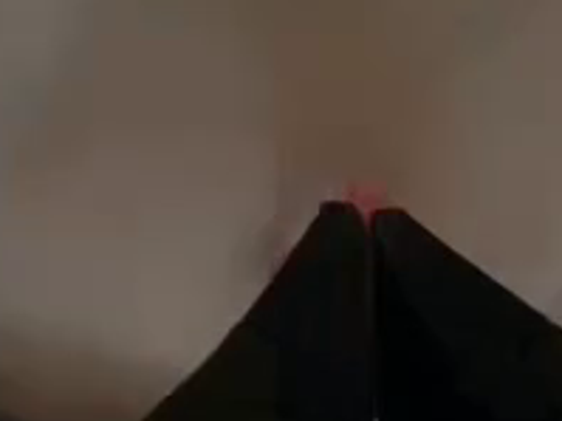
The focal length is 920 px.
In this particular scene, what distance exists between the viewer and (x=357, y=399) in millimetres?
65

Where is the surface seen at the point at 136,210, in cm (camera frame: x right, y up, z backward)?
(-2.2, 0.0, -13.9)

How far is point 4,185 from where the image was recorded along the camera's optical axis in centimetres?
13.4

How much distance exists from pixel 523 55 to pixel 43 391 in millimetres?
99

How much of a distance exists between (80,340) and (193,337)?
19mm

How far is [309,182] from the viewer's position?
13.9 cm

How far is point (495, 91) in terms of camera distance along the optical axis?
0.13 m

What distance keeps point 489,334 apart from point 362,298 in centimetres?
1.2

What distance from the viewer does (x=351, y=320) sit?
77mm

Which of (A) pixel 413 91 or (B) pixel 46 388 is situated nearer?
(A) pixel 413 91

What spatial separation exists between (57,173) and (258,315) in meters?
0.07

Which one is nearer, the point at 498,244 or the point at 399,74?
the point at 399,74

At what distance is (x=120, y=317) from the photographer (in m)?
0.15

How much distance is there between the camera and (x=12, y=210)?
5.40 inches

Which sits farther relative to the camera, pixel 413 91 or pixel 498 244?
pixel 498 244

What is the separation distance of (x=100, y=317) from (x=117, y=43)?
5.2 cm

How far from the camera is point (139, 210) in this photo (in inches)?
5.49

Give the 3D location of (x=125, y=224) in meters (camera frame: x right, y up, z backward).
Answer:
(-0.024, -0.002, -0.141)

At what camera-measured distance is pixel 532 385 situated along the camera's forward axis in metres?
0.07

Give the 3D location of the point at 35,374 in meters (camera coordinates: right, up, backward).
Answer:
(-0.042, -0.028, -0.160)
